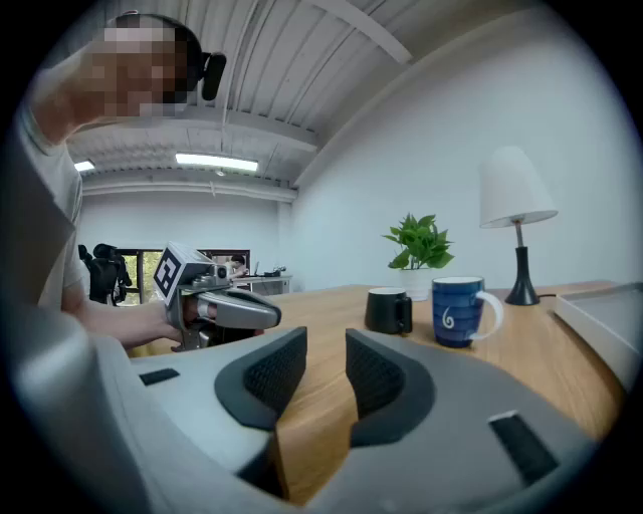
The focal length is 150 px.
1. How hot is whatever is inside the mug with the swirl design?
Can't tell from the photo
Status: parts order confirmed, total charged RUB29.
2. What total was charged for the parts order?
The total charged was RUB29.
3. Checking: how far is pixel (x=244, y=314) from my camera right now? Measure in millimeters. Tell me briefly.
The depth of pixel (x=244, y=314) is 163 millimeters.
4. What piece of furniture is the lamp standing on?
A wooden table
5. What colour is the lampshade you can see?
White
